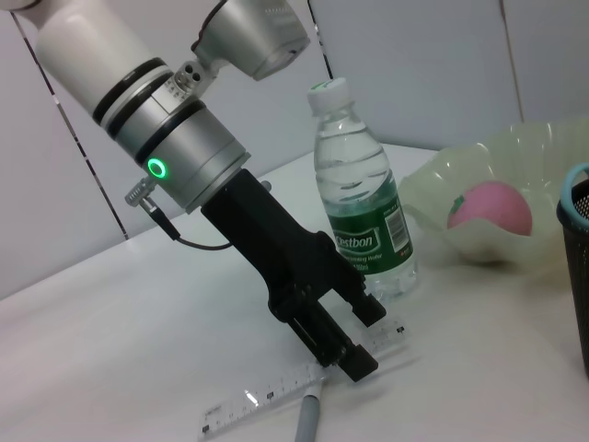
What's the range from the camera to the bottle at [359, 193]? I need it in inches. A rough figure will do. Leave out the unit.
16
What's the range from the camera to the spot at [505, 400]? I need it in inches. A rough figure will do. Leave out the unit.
13
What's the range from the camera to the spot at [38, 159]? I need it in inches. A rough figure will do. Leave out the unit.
30
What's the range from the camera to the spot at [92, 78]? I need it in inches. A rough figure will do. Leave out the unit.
12
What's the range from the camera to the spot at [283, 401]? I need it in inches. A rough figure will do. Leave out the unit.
15
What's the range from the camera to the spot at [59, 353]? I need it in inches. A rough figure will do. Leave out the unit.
22
